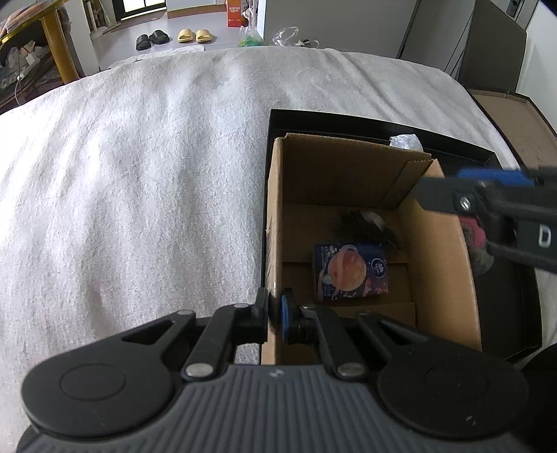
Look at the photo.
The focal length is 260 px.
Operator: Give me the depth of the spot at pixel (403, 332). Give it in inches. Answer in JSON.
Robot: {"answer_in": 3.0}
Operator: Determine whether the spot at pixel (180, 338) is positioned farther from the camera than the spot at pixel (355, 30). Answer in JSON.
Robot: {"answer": false}
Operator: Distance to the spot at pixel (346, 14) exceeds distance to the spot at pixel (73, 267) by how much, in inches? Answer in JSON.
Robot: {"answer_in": 31.3}
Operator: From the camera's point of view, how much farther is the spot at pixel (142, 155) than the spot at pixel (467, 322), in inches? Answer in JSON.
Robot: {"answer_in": 6.4}
